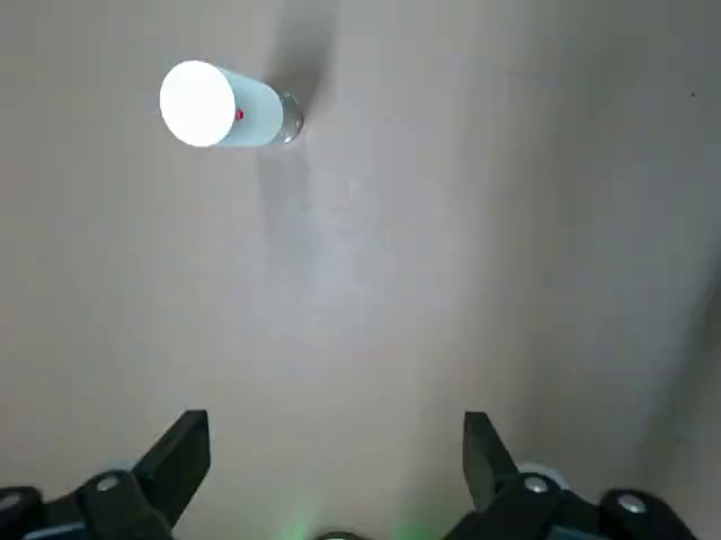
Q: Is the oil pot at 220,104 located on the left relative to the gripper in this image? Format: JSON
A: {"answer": true}
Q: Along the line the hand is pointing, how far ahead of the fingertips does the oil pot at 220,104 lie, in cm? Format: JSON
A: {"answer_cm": 18.0}
